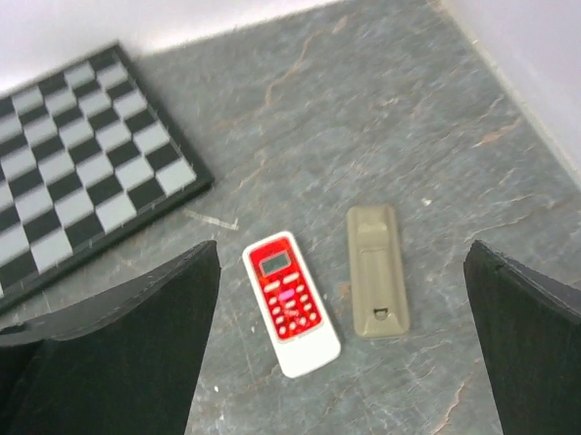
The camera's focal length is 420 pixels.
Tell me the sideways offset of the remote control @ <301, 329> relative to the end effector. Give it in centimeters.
left: 3.8 cm

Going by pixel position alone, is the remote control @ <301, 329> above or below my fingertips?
below

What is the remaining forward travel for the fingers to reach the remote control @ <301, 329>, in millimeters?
approximately 65 mm

